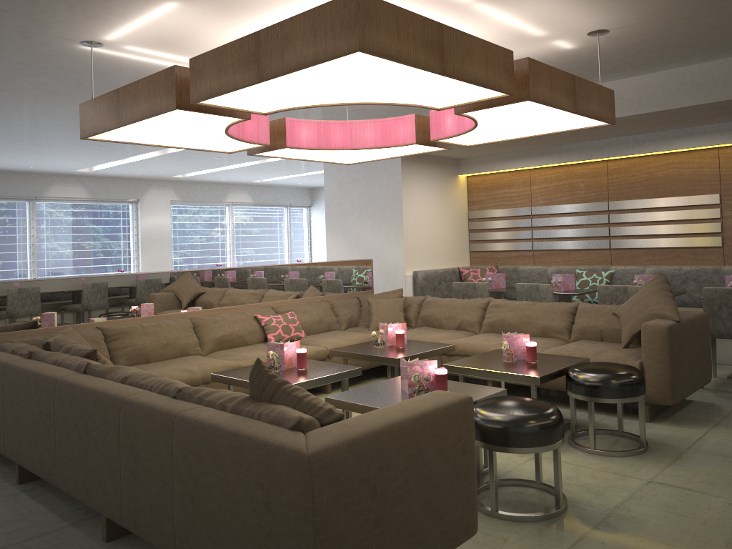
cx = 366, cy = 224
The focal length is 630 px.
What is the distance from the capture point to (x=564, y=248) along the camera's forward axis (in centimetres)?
707

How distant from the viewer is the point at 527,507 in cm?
276

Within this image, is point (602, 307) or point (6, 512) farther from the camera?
point (602, 307)

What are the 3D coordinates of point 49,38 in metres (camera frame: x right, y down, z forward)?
(-1.94, -1.14, 3.88)

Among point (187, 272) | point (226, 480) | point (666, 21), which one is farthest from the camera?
point (187, 272)

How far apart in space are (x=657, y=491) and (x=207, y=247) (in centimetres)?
1095

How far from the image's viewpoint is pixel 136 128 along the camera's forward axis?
3.75m

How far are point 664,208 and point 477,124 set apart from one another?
340cm

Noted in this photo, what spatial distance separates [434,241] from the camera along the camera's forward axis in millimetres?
7415

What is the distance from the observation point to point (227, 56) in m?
2.90

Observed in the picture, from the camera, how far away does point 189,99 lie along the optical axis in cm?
327

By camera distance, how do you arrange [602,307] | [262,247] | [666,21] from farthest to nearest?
[262,247] → [602,307] → [666,21]

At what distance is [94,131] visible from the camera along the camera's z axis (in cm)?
386

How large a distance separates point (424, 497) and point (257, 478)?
0.55m

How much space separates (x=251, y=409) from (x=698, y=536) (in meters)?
1.81

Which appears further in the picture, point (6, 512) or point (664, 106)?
point (664, 106)

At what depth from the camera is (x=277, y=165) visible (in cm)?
1038

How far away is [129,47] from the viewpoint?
4.10 meters

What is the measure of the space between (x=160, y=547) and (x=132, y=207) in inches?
402

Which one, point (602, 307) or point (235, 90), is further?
point (602, 307)

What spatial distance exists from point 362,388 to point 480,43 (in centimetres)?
184

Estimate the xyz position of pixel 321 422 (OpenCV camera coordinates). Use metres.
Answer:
(-0.14, 0.64, 2.04)

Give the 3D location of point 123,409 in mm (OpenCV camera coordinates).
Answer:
(-915, 698, 2383)
